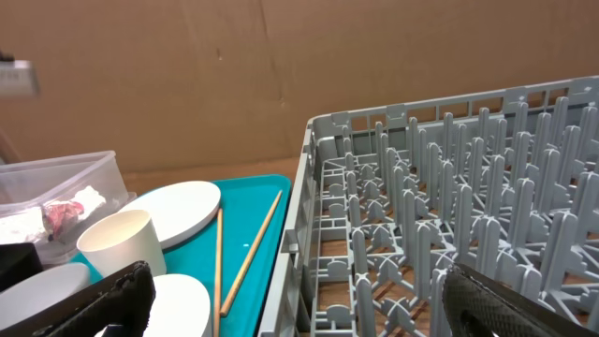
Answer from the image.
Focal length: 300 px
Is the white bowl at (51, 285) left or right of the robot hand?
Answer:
Left.
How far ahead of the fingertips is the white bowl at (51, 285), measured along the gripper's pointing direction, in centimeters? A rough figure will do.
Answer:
18 cm.
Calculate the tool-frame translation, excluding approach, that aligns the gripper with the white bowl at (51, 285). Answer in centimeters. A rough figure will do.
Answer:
Left by 29 cm and down by 20 cm.
